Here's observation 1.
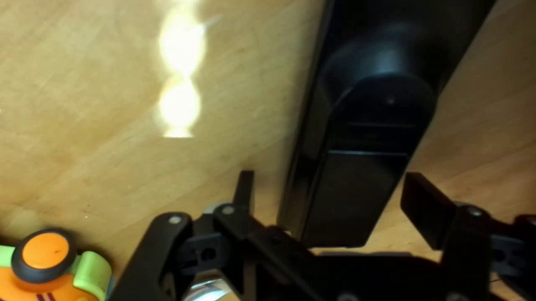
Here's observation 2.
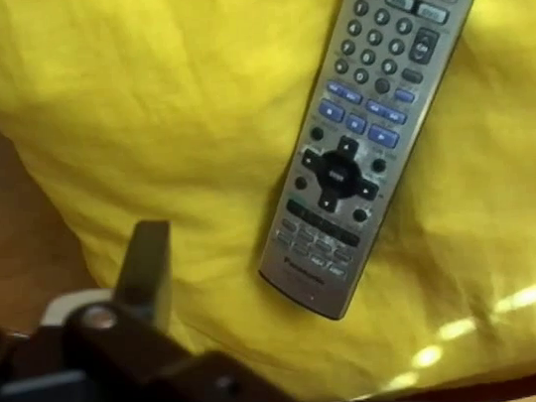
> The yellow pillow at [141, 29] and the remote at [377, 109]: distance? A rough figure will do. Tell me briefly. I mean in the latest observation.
roughly 4 inches
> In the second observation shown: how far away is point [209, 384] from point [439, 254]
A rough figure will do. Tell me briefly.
Roughly 11 inches in a straight line.
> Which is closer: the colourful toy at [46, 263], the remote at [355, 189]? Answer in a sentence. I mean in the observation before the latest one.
I'd say the remote.
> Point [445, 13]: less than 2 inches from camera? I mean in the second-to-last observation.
No
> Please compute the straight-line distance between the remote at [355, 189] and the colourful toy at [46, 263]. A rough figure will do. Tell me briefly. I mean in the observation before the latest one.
Around 7 inches.
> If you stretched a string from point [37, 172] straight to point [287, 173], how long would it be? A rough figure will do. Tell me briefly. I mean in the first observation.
Around 5 inches, point to point.
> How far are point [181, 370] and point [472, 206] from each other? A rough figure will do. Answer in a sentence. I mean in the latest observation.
It's about 10 inches.
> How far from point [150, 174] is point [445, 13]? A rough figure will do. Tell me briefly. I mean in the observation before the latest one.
roughly 5 inches
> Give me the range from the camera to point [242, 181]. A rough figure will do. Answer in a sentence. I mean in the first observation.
It's about 6 inches away.
